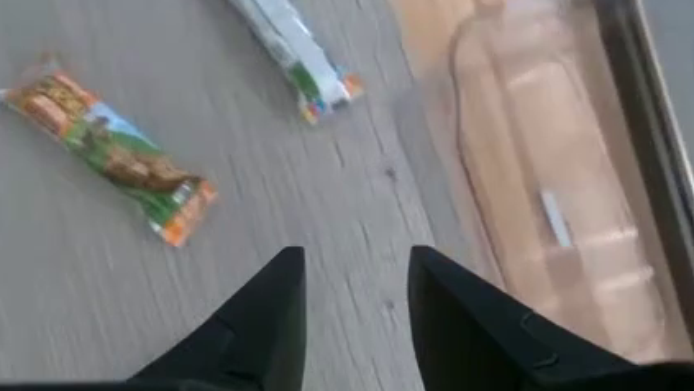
<question>Estimate depth: the spot at pixel (291, 7). Use millimeters.</question>
<answer>approx. 329 millimetres</answer>
<question>Please report the distance between the lens and the spot at pixel (74, 253). Use millimeters.</question>
<answer>approx. 303 millimetres</answer>
<question>Not the pixel distance, the real one: how far is the spot at pixel (291, 7) from the spot at pixel (182, 94), in millimeters?</question>
<answer>approx. 87 millimetres</answer>
<question>If I'm looking through this camera, how far away is the spot at pixel (182, 94), in millimeters?</question>
<answer>approx. 326 millimetres</answer>
<question>What is the depth value of the spot at pixel (36, 143), in millimeters?</question>
<answer>approx. 302 millimetres</answer>
<question>From the camera, how far is the spot at pixel (232, 73), in millimeters?</question>
<answer>approx. 335 millimetres</answer>
